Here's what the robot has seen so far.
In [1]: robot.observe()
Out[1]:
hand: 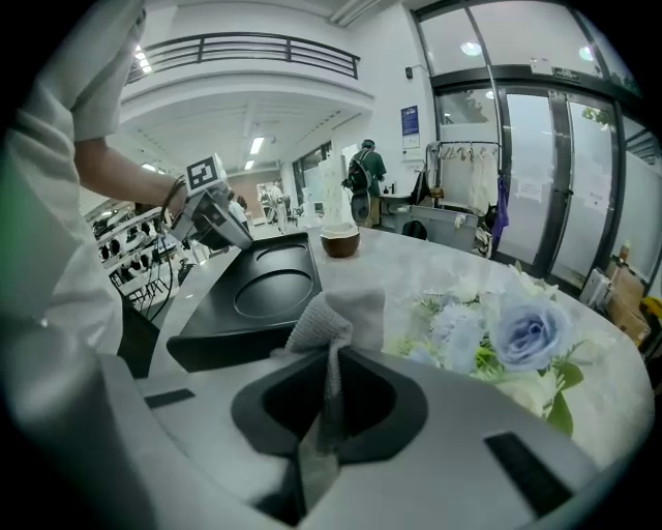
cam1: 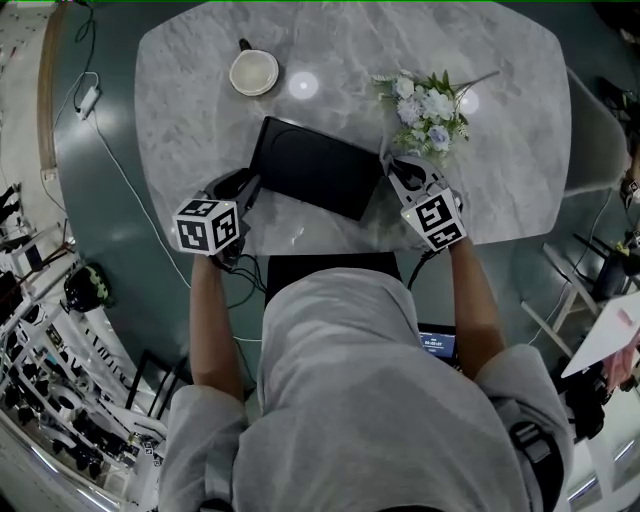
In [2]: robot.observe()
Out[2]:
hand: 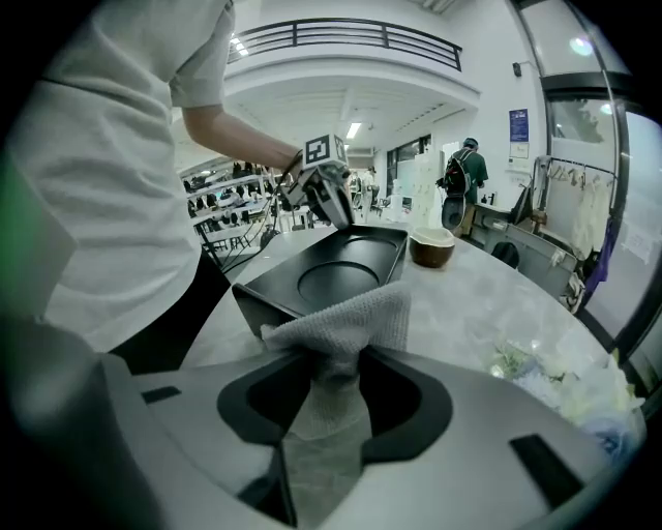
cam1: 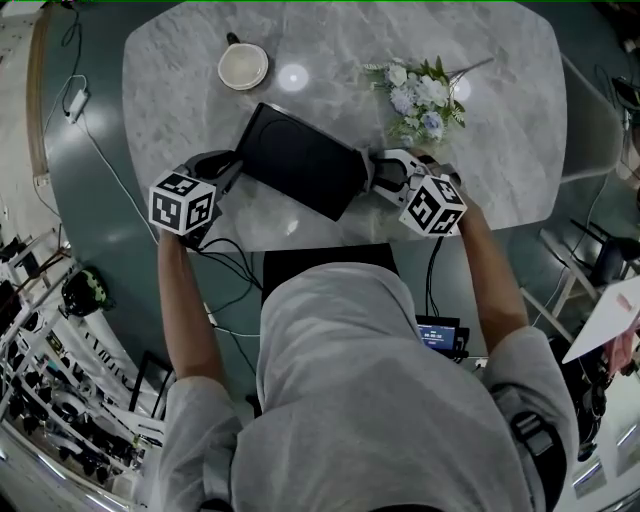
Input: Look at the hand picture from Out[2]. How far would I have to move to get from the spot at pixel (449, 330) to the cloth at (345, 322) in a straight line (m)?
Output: approximately 0.17 metres
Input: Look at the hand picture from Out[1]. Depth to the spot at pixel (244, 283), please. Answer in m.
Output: approximately 0.17 metres
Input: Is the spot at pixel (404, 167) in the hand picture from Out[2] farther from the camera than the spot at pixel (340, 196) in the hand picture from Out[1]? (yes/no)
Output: yes
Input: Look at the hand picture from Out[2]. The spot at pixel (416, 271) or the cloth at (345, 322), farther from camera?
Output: the spot at pixel (416, 271)
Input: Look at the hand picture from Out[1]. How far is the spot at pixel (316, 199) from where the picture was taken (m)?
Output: approximately 4.76 metres
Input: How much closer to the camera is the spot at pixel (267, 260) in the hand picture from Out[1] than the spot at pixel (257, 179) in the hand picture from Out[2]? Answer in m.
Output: 1.69 metres
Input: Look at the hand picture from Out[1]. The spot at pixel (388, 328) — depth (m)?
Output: approximately 0.18 metres
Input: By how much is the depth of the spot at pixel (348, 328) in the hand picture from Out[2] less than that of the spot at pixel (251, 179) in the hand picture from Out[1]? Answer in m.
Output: 4.21 metres
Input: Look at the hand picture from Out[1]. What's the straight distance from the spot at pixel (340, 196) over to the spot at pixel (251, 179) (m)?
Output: approximately 3.38 metres
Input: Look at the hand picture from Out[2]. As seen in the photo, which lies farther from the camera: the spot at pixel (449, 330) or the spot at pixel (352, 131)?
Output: the spot at pixel (352, 131)
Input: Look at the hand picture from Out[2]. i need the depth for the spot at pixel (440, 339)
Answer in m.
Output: approximately 0.16 metres
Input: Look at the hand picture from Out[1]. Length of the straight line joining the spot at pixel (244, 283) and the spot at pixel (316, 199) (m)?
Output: approximately 5.15 metres
